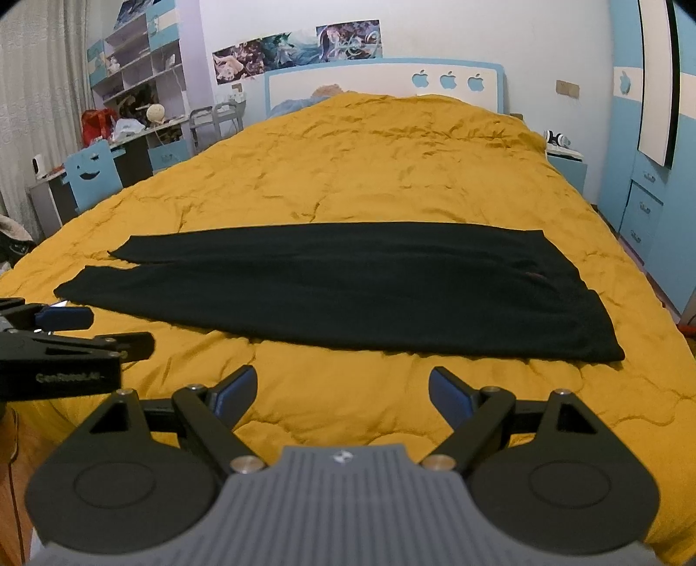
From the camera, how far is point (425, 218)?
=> 0.609 m
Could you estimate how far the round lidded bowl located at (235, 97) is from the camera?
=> not in the image
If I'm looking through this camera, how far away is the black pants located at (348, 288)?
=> 0.402 m
